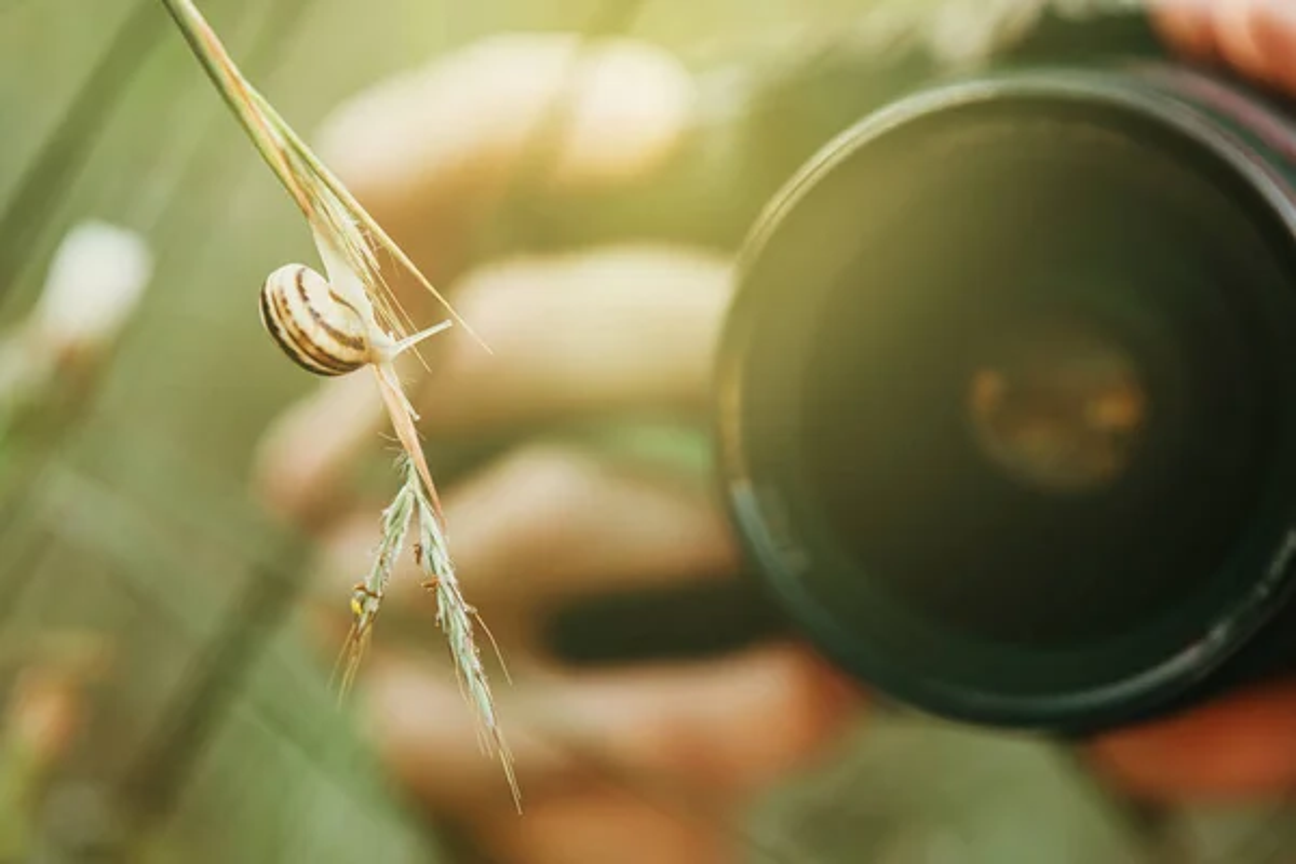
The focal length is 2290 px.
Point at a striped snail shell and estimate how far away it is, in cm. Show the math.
Pixel: (325, 325)
Endpoints: (262, 294), (394, 357)
Apparent size = sqrt((394 - 262)^2 + (357 - 294)^2) = 146 px
Physical size ≈ 1.5 cm
Distance from the camera = focal length * physical size / apparent size = 2290 * 1.5 / 146 = 23.5 cm
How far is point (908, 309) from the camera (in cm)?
31.6
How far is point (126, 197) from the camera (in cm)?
34.4
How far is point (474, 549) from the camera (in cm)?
34.3
